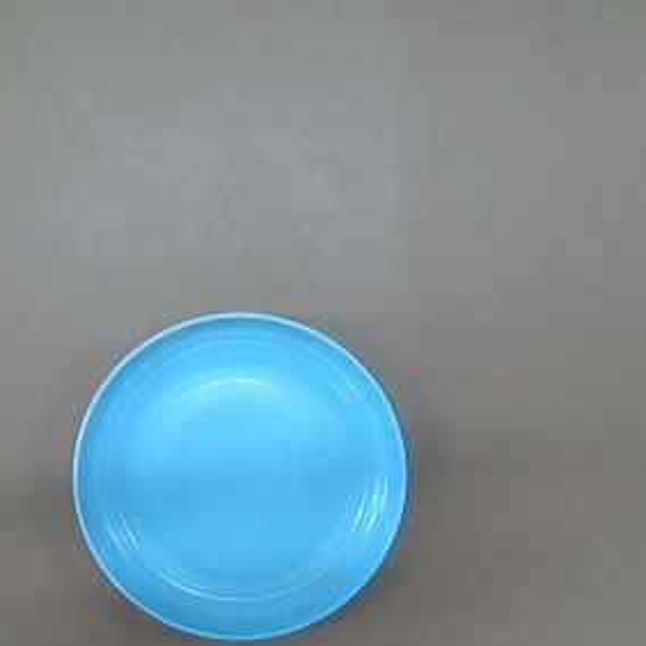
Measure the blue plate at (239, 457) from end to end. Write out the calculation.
True size ≈ 19.7 cm
Endpoints: (74, 476), (406, 476)
Size in the image = 406 - 74 = 332 px
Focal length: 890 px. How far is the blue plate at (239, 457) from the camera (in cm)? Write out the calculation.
Depth = focal length × true size / size in the image = 890 × 19.7 / 332 = 52.8 cm
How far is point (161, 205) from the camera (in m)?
0.524
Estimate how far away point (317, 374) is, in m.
0.531
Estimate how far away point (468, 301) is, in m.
0.536
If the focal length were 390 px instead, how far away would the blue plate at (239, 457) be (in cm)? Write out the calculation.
Depth = focal length × true size / size in the image = 390 × 19.7 / 332 = 23.1 cm
